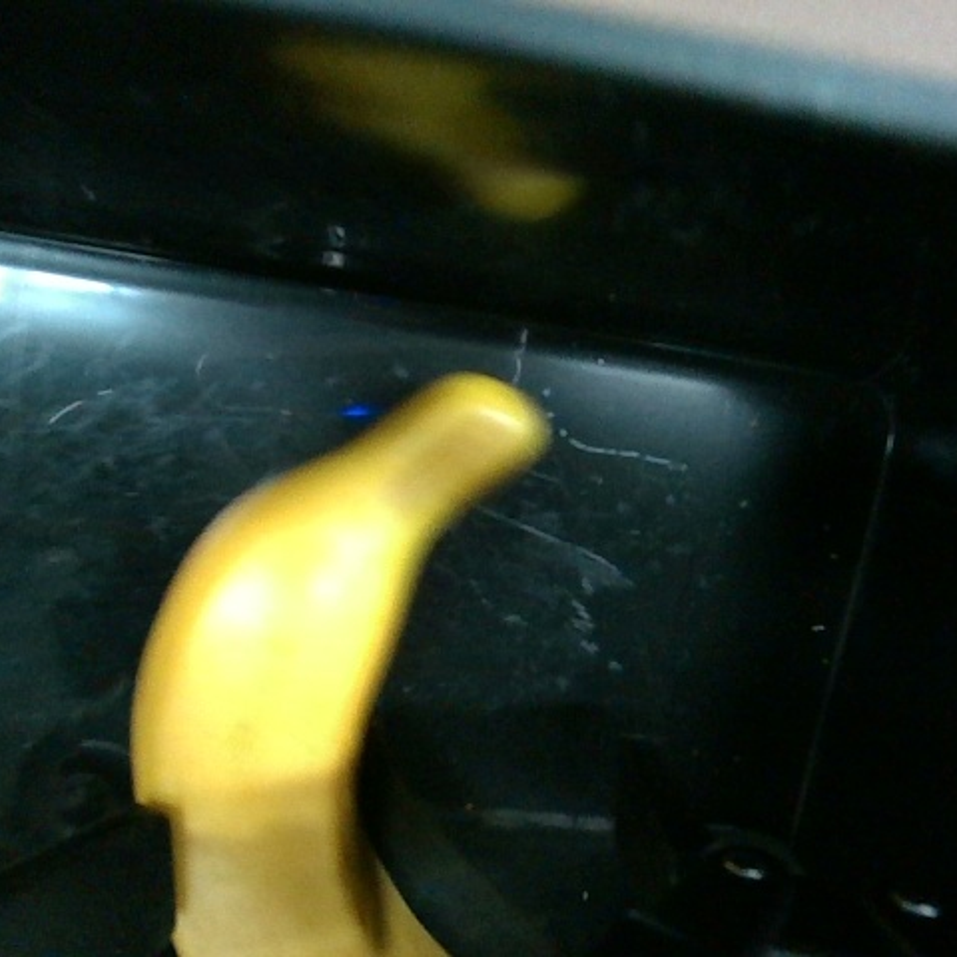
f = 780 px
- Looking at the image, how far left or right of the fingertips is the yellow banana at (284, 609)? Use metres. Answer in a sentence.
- For the fingers to line up with the yellow banana at (284, 609), the hand should shift 0.015 m left.
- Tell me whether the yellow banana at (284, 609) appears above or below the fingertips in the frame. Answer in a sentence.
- The yellow banana at (284, 609) appears above the fingertips in the frame.
